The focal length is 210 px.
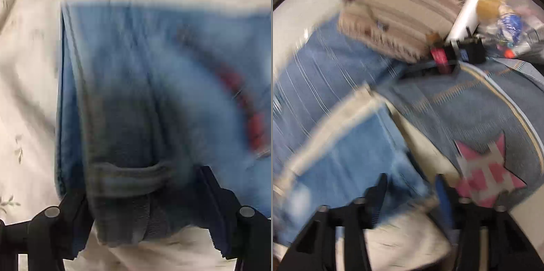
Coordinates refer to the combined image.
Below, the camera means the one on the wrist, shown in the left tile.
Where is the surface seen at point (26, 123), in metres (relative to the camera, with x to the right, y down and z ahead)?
(-0.088, -0.008, 0.153)

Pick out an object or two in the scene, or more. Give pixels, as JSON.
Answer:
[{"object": "folded blue jeans", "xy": [194, 97]}]

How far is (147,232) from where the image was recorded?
0.108 m

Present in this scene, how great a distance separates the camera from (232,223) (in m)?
0.071

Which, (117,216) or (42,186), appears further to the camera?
(42,186)

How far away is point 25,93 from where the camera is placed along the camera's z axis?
0.160 meters

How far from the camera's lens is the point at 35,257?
55 mm

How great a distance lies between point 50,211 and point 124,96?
3.17 inches

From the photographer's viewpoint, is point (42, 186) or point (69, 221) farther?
point (42, 186)

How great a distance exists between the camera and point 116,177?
0.105 metres

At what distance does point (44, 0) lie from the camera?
203 millimetres

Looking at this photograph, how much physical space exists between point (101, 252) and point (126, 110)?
106 millimetres

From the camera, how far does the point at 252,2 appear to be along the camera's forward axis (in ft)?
0.812

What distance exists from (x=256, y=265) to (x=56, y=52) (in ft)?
0.678

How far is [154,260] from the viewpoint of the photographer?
0.144 m

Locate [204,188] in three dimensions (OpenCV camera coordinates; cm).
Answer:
(3.4, 2.7, 9.7)

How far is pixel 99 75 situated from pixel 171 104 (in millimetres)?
50

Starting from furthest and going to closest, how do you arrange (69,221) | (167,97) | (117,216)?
(167,97)
(117,216)
(69,221)
